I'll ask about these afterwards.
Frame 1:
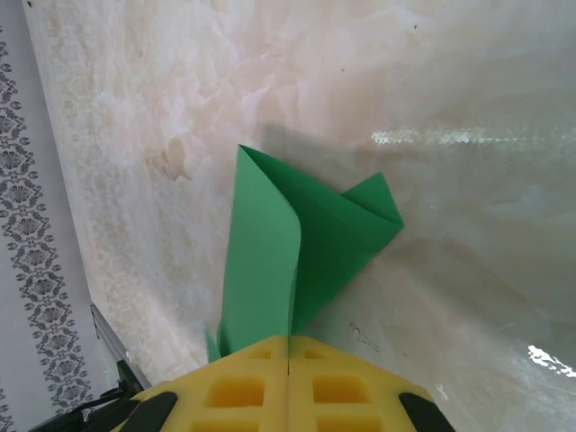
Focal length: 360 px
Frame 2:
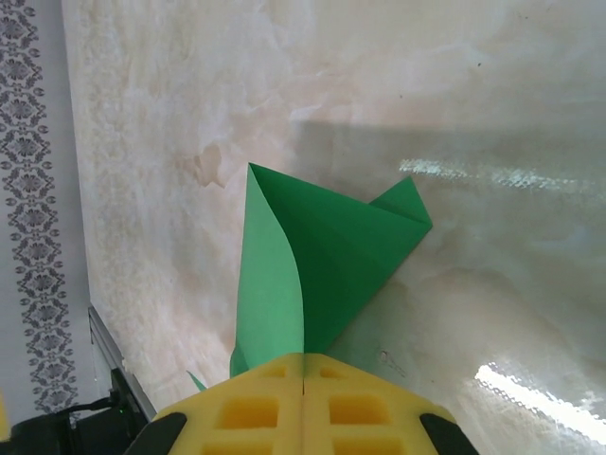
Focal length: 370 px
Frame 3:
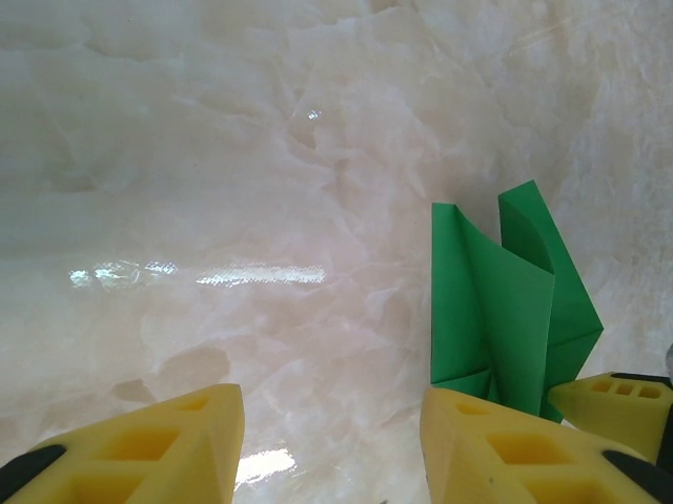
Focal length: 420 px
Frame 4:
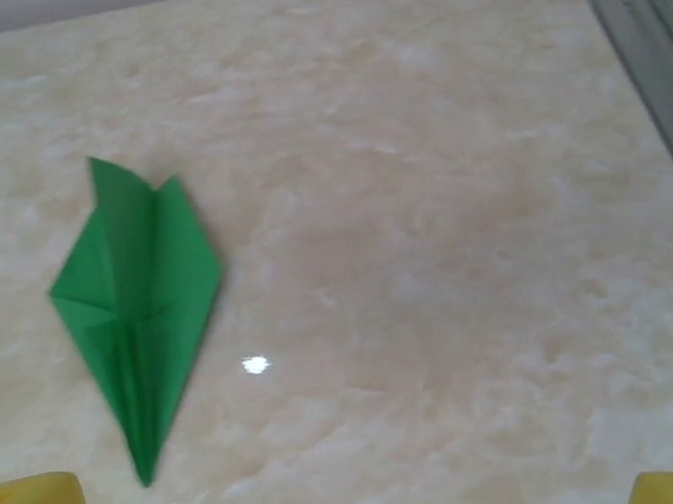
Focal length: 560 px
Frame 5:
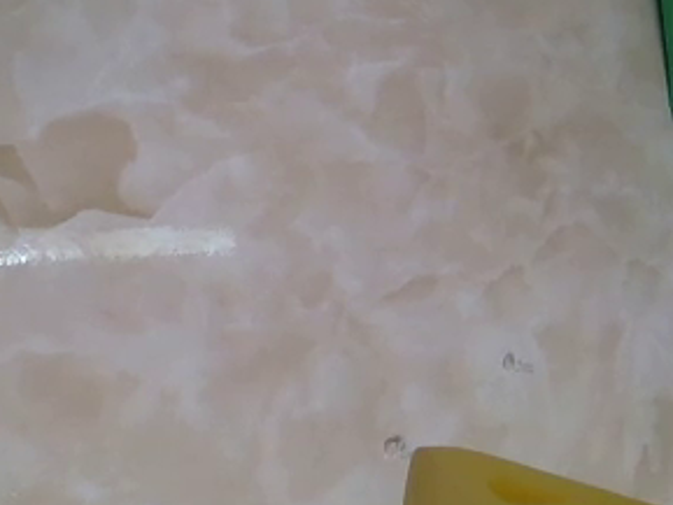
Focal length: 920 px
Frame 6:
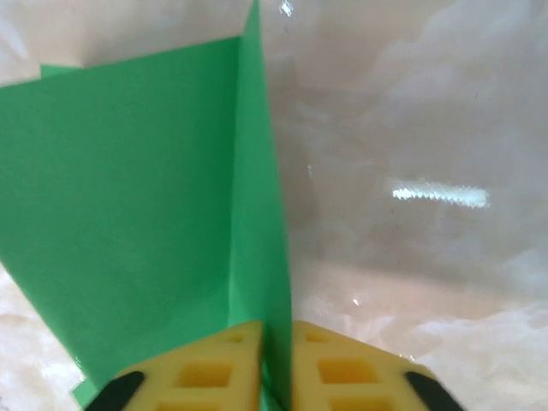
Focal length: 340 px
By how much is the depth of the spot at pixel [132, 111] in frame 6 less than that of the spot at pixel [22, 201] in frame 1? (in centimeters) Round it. 51 cm
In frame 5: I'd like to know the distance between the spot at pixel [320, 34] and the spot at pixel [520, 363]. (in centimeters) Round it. 13 cm
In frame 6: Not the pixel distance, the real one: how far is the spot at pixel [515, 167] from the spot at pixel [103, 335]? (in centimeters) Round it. 14 cm
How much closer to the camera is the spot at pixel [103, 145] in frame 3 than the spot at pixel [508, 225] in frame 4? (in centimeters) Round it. 22 cm
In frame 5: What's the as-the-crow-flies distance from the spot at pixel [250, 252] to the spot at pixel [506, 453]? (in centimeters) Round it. 12 cm
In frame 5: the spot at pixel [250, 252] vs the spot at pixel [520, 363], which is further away The spot at pixel [520, 363]
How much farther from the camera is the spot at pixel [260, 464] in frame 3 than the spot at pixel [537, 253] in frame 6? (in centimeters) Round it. 6 cm
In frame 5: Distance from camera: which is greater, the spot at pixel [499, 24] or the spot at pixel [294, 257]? The spot at pixel [499, 24]
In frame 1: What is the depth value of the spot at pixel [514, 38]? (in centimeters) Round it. 8 cm
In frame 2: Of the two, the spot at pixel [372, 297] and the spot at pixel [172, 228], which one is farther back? The spot at pixel [172, 228]
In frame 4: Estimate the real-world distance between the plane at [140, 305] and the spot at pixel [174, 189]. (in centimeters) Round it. 9 cm
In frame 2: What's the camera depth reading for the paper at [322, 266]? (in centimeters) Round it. 12 cm
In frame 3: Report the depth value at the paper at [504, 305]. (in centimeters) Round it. 21 cm
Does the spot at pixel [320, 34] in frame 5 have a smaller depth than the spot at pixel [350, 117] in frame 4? Yes
